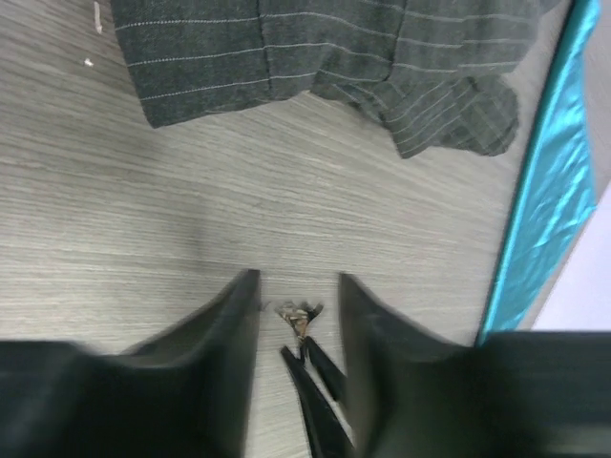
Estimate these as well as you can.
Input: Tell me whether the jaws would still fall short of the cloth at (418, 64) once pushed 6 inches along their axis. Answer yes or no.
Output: No.
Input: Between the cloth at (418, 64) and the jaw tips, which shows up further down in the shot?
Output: The jaw tips.
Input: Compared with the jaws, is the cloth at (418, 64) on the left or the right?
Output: Right.
